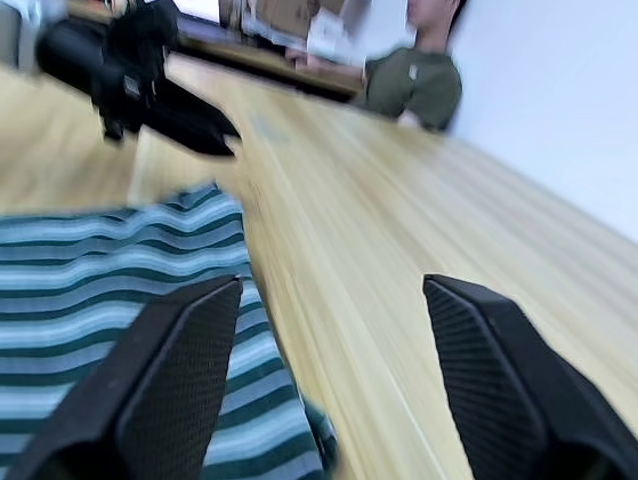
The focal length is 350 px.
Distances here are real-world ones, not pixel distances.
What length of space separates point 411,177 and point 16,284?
53.1 centimetres

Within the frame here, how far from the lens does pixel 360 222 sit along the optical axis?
1.313 ft

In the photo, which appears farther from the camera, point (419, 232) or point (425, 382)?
point (419, 232)

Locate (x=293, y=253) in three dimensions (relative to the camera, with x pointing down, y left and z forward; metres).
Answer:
(0.012, 0.022, 0.309)

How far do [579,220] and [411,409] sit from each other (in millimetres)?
631

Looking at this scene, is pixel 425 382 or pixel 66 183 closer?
pixel 425 382

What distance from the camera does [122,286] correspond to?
0.701 ft

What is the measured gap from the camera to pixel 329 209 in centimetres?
40.5

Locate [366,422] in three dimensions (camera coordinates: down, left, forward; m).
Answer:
(0.102, -0.027, 0.189)

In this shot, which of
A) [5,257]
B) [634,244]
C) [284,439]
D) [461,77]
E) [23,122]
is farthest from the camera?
[461,77]

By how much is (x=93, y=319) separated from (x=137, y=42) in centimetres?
20.1

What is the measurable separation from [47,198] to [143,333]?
0.29m

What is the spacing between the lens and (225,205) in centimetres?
30.7

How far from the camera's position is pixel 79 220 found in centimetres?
26.2

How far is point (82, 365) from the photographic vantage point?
6.82 inches

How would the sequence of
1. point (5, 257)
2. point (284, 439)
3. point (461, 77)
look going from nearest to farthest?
point (284, 439), point (5, 257), point (461, 77)

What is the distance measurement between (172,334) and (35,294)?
0.605 ft

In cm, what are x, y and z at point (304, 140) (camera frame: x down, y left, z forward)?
(-17.3, 2.5, 60.9)

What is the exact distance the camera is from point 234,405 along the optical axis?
0.570 feet

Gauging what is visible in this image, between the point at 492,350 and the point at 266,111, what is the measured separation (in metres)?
0.70

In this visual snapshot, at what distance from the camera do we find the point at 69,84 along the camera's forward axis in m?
0.28

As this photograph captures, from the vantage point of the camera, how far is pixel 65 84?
27.7 cm

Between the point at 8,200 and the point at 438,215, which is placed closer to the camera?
the point at 8,200
